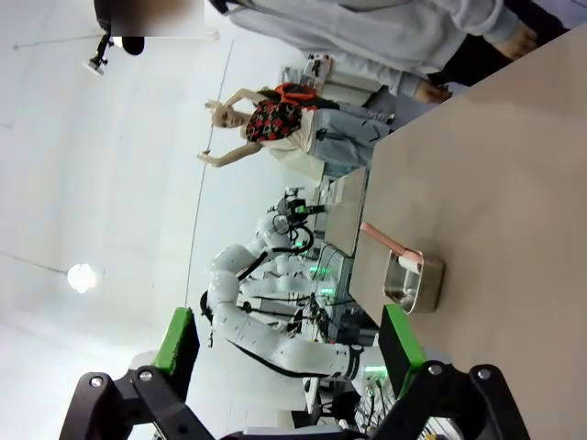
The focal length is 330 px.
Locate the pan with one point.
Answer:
[413,283]

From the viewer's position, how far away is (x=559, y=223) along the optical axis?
1.076 ft

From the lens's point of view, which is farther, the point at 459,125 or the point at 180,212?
the point at 180,212

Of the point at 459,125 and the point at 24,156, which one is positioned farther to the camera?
the point at 24,156

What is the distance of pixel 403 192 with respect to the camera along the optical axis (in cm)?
90.1

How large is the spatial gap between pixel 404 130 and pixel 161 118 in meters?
3.80

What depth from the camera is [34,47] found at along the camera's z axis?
3.41 meters

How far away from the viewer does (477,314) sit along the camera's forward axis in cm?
47.3

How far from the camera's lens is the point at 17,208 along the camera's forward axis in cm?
369.6

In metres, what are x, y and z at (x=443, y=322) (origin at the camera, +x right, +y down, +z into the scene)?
(0.282, 0.182, 0.570)

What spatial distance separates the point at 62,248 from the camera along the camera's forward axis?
395.3 centimetres

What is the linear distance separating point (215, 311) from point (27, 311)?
479.2 centimetres

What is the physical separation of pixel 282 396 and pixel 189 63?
14.432 ft

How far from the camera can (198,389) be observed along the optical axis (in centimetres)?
353.8

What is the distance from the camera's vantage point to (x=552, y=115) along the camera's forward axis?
1.138ft

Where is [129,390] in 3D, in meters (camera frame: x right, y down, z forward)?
(-0.056, 0.055, 0.093)

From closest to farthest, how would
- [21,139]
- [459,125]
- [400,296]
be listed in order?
1. [459,125]
2. [400,296]
3. [21,139]

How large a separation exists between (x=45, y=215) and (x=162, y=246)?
1.91 metres
